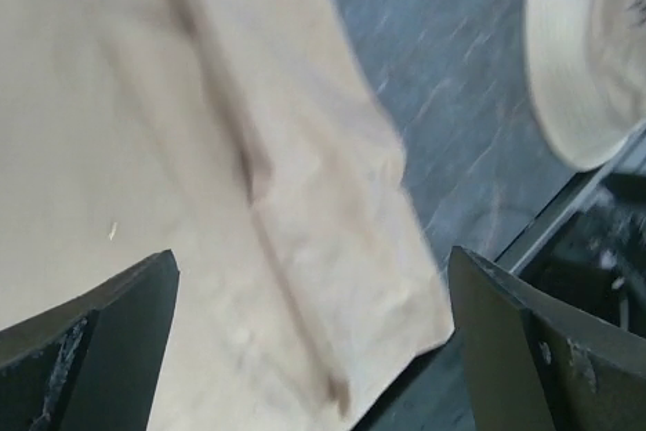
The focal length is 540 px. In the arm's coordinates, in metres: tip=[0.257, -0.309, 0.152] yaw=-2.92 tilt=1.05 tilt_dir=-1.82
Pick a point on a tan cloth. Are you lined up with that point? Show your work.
Tan cloth: pixel (113, 71)
Where the gripper would land if lowered straight down: (136, 237)
Offset right in the picture: about -0.011 m
Offset up in the picture: about 0.077 m
Picture right, in the arm's axes = (cos(yaw), sin(yaw)) = (cos(-2.92), sin(-2.92)) = (-0.976, -0.220)
Picture up, in the arm's axes = (-sin(yaw), cos(yaw)) = (0.220, -0.976)
Move = offset right * picture right + offset up * picture up = -0.011 * (-0.976, -0.220) + 0.077 * (0.220, -0.976) = (0.028, -0.073) m
Goal = tip + move = (0.257, -0.309) + (0.028, -0.073) = (0.285, -0.382) m
Distance to move = sqrt(0.028^2 + (-0.073)^2) = 0.078 m
Lined up (within 0.02 m)? 0.078 >= 0.02, so no
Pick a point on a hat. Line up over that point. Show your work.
Hat: pixel (638, 15)
Where the gripper would land if lowered straight down: (136, 237)
Offset right in the picture: about 0.400 m
Offset up in the picture: about 0.170 m
Picture right, in the arm's axes = (cos(yaw), sin(yaw)) = (cos(-2.92), sin(-2.92)) = (-0.976, -0.220)
Picture up, in the arm's axes = (-sin(yaw), cos(yaw)) = (0.220, -0.976)
Move = offset right * picture right + offset up * picture up = 0.400 * (-0.976, -0.220) + 0.170 * (0.220, -0.976) = (-0.353, -0.254) m
Goal = tip + move = (0.257, -0.309) + (-0.353, -0.254) = (-0.096, -0.563) m
Distance to move = sqrt((-0.353)^2 + (-0.254)^2) = 0.435 m
Lined up to begin with (within 0.02 m)? 0.435 >= 0.02, so no
